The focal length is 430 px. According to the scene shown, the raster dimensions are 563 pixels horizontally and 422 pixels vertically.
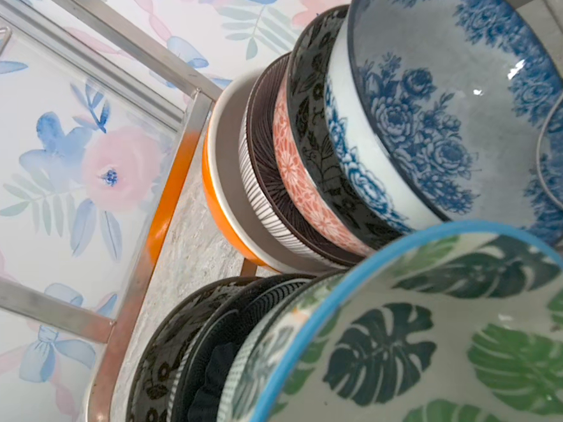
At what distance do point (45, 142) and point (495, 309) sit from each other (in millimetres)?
681

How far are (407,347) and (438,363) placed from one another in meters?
0.01

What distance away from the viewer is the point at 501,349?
132mm

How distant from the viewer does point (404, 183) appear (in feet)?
0.47

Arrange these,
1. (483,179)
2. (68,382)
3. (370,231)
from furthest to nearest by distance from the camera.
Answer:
(68,382)
(483,179)
(370,231)

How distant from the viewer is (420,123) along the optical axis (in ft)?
0.66

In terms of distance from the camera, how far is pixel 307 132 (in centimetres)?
17.2

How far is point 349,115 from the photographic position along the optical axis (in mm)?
152

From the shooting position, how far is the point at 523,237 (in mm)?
103

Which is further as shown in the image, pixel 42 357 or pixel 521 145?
pixel 42 357

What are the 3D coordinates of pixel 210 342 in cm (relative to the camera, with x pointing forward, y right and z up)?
(16.0, -2.8, -4.7)

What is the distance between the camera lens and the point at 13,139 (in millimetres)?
607

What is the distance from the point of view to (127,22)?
0.25m

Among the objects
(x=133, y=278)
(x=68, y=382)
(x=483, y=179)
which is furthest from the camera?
(x=68, y=382)

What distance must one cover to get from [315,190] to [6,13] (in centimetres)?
65.0

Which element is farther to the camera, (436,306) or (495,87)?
(495,87)

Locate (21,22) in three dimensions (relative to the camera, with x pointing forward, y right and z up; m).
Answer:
(0.600, -0.389, 0.264)

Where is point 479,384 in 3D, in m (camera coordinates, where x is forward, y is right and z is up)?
(0.137, 0.058, -0.049)

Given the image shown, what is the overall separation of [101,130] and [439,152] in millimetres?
627

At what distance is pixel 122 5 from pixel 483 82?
0.48 m

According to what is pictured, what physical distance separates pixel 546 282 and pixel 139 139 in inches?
27.80

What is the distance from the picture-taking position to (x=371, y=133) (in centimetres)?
14.4

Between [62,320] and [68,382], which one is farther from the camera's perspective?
[68,382]
